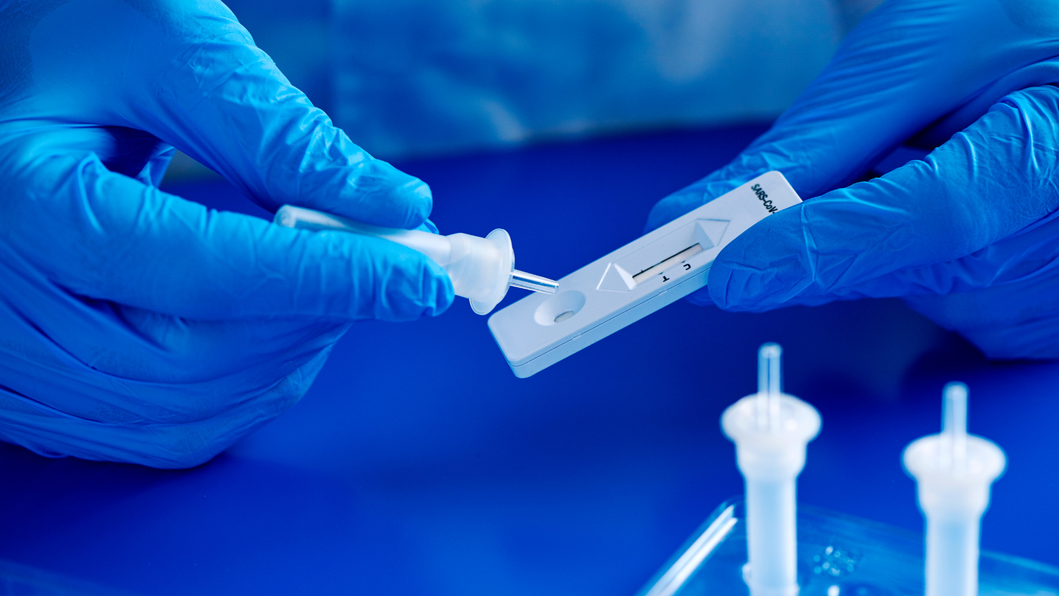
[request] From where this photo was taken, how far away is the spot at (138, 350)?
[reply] 23.8 centimeters
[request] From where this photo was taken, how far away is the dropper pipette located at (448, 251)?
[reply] 24.1 centimeters
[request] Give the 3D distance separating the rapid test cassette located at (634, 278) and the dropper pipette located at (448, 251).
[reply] 4.1 centimeters
